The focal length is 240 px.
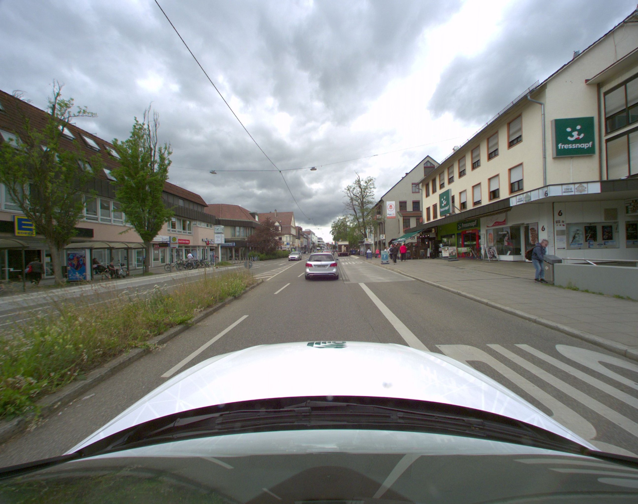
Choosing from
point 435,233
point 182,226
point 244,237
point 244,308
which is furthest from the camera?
point 244,237

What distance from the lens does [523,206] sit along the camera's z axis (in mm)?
14356

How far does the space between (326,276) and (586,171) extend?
1507 cm

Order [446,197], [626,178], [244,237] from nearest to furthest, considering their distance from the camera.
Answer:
[626,178] → [446,197] → [244,237]

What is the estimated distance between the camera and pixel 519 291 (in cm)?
722

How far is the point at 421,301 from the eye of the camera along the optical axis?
6.95 meters

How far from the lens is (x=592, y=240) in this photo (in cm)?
1269

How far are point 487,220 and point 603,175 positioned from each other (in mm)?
5984

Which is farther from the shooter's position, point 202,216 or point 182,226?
point 202,216

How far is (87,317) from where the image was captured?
124 inches

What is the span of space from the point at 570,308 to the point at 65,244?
23.2m

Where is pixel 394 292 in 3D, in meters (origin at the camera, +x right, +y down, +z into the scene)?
(2.48, 1.46, 8.36)

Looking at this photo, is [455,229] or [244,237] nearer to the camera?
[455,229]

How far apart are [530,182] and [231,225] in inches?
1807

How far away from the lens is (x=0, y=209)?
15.3 meters

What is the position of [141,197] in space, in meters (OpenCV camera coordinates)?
(-14.87, -4.30, 19.48)

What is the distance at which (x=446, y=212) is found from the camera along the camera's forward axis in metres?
20.7

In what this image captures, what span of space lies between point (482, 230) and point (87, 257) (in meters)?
27.9

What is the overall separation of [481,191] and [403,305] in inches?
681

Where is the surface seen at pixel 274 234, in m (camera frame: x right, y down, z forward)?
(-9.59, -3.10, 46.59)

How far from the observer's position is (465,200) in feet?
70.0

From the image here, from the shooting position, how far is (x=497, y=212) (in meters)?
14.7

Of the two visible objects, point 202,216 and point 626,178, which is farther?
point 202,216
